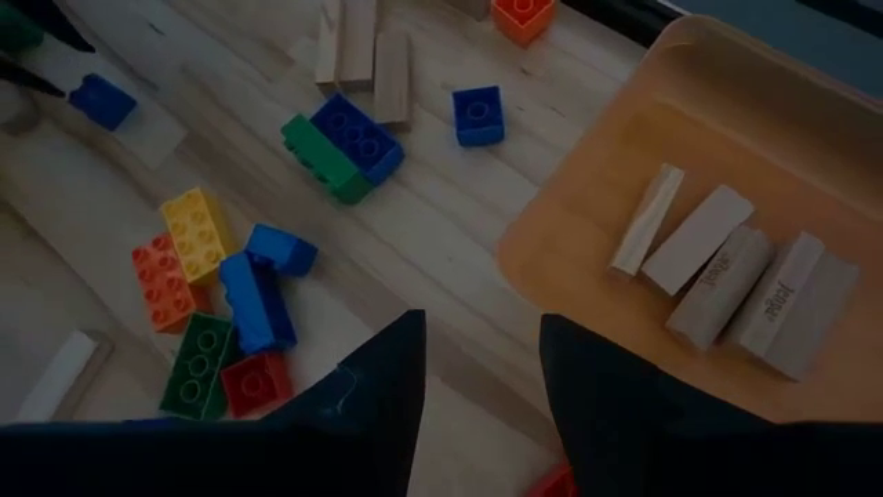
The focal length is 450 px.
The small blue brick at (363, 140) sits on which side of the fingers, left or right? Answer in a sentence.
The side of the gripper that the small blue brick at (363, 140) is on is the left.

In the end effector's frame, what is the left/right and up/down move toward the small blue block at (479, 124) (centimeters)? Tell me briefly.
Move the gripper 1.2 centimeters right and 2.9 centimeters up.

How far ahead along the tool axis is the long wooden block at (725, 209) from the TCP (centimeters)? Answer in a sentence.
Along where the gripper points, the separation between its tips and the long wooden block at (725, 209) is 16.3 centimeters.

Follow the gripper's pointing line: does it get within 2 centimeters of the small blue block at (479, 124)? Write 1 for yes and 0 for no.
0

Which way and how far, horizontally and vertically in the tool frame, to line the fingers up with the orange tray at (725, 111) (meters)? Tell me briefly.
Go 0.171 meters right and 0.039 meters up.

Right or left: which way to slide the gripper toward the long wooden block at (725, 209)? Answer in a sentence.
The long wooden block at (725, 209) is positioned to the gripper's right.

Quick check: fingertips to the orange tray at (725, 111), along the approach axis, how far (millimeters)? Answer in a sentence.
The forward offset of the orange tray at (725, 111) from the gripper's fingertips along the tool axis is 206 millimeters.

